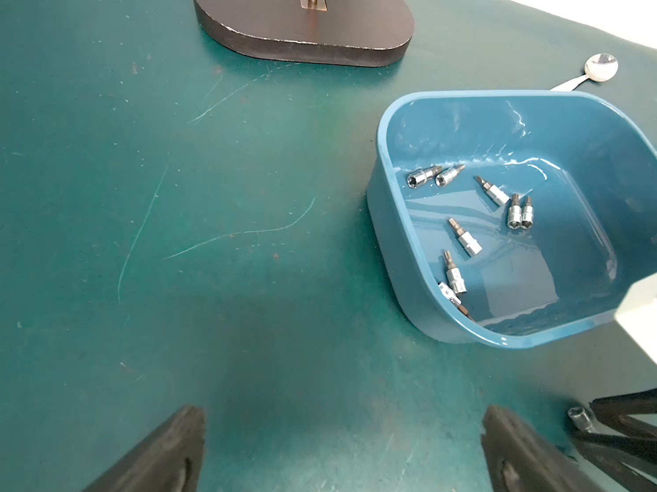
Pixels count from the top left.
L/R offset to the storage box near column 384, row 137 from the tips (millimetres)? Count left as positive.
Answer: -24
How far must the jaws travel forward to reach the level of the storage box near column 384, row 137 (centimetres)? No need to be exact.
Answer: 13
